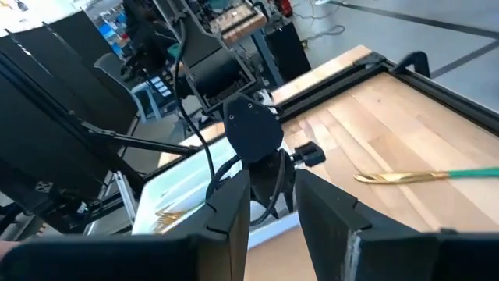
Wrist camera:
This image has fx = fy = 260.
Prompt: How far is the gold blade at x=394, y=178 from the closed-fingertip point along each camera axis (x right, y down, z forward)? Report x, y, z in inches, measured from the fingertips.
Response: (8.8, 1.7, 11.7)

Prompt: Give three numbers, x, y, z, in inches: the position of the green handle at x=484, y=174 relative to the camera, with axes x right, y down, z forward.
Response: (12.7, 1.9, 13.5)

